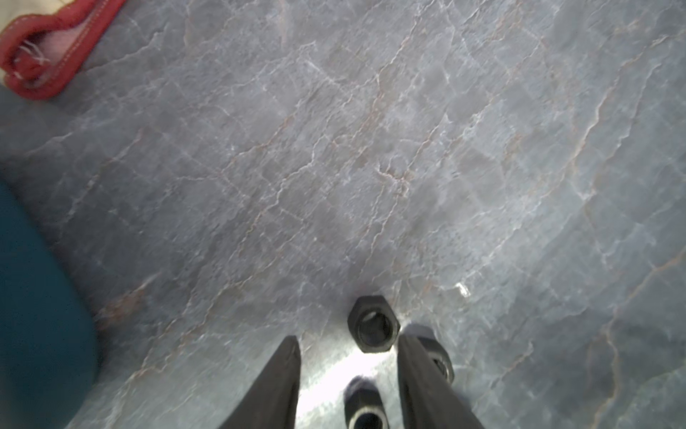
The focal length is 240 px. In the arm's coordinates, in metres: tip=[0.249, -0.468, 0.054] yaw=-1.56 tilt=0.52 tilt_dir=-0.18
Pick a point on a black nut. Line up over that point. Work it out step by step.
Black nut: pixel (372, 322)
Where the gripper would land: (338, 312)
Gap right in the image ≈ 0.018 m
Gap up in the image ≈ -0.004 m
Image right, in the arm's axes = (cos(yaw), sin(yaw)) = (cos(-1.56), sin(-1.56)) = (0.011, -1.000)
Image up, in the arm's axes = (-sin(yaw), cos(yaw)) = (1.000, 0.011)
Move = gap right × image right + gap up × image up = 0.018 × (0.011, -1.000) + (-0.004) × (1.000, 0.011) = (-0.004, -0.018) m
Target = tip + move = (0.249, -0.468) + (-0.004, -0.018) = (0.245, -0.486) m
Distance to move = √((-0.004)² + (-0.018)²) = 0.018 m
Lined up already (within 0.02 m)? 0.018 < 0.02, so yes
